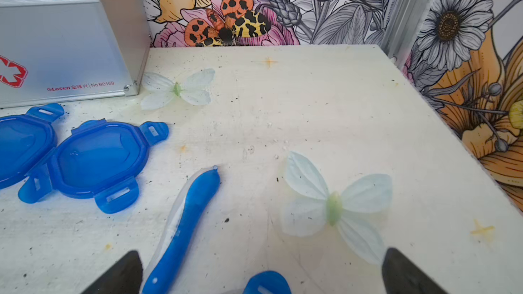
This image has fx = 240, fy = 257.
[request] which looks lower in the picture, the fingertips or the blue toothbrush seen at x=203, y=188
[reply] The fingertips
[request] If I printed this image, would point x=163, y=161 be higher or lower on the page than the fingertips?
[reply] Higher
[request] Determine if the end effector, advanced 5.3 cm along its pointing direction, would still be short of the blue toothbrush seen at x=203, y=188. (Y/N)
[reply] Y
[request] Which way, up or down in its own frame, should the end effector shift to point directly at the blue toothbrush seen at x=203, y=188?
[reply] Down
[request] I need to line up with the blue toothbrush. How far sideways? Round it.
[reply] Left by 5 cm
